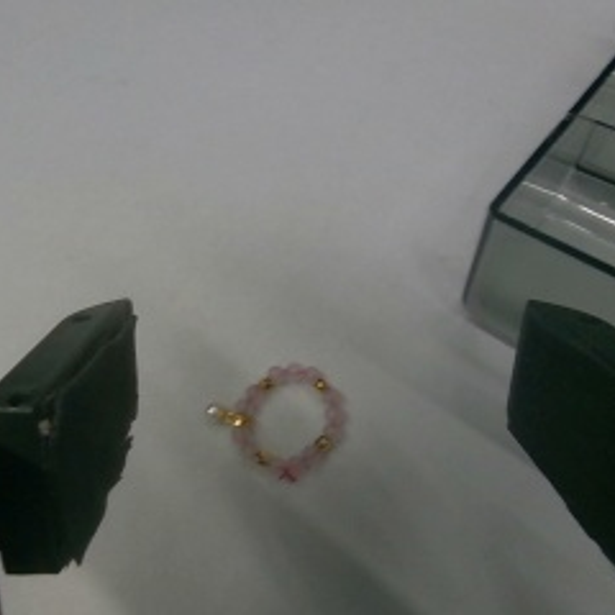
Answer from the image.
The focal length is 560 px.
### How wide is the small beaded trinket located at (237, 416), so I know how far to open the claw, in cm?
Somewhere near 2.6 centimeters.

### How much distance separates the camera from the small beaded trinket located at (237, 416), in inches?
Close to 5.4 inches.

